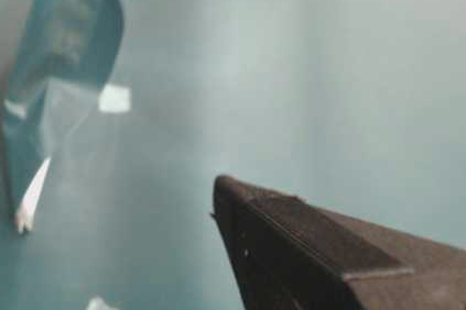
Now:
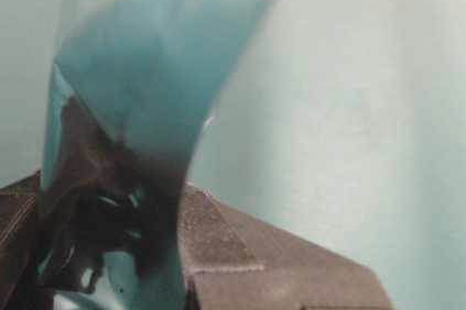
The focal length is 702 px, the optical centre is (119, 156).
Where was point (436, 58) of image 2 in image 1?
out of view
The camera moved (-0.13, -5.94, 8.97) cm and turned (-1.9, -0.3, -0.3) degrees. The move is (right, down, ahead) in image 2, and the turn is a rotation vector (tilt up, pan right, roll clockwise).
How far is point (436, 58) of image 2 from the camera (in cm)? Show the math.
In image 1: out of view, so can't triangulate
Depth by eye ≈ 22.3 cm
